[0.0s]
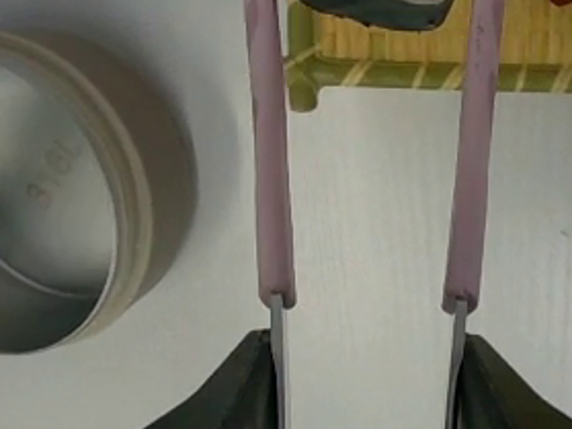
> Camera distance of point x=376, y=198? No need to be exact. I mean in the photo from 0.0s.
~29 cm
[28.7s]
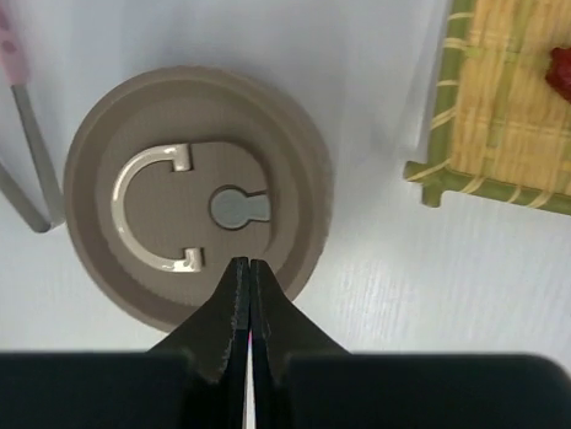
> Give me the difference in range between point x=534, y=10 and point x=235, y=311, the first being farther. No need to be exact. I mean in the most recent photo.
~11 cm
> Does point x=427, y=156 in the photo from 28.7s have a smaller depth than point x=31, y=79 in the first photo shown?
Yes
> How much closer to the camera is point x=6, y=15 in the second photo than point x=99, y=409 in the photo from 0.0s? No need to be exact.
12 cm
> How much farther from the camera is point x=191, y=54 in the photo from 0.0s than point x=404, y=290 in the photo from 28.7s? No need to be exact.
5 cm
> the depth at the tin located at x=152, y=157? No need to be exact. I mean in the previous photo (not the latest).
~29 cm
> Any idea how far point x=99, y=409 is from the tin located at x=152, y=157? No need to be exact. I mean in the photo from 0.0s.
~14 cm
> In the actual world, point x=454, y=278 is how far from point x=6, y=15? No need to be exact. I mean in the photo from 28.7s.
~28 cm
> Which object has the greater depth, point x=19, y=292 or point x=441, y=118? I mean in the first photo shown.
Point x=19, y=292
